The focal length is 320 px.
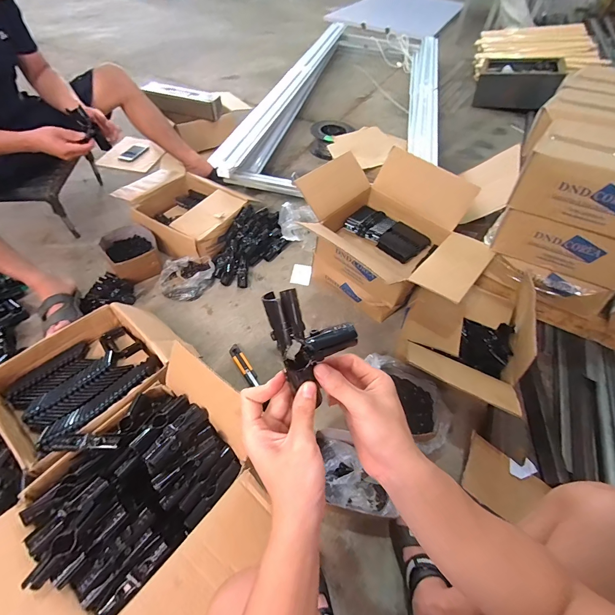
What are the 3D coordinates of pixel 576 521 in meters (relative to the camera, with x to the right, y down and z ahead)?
(0.324, 0.258, 0.388)

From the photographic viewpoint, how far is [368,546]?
70.9cm

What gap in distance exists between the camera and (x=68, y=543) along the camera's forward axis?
51.8 cm

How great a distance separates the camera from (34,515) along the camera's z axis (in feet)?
1.83

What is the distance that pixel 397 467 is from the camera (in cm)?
31.1

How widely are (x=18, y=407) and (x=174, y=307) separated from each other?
44.9 cm

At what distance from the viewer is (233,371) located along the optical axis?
0.92 meters

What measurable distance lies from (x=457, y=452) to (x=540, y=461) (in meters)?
0.21

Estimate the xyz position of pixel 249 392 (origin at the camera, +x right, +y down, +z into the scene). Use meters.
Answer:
(-0.058, 0.086, 0.326)

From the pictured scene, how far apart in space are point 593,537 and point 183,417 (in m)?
0.66

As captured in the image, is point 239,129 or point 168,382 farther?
point 239,129

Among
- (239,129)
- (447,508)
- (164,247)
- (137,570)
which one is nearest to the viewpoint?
(447,508)

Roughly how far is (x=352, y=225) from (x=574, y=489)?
0.83 meters

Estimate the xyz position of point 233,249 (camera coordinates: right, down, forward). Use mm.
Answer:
(-262, -208, 1150)

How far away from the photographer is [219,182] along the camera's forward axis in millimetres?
1311

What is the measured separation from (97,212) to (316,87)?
1528 millimetres

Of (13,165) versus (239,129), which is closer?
(13,165)

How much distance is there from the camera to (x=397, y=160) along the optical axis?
1.00 meters

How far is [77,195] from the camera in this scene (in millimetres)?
1400

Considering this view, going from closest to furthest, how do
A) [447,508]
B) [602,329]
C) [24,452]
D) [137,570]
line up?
[447,508], [137,570], [24,452], [602,329]

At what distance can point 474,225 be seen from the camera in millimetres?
1271

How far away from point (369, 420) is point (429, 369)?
472 mm
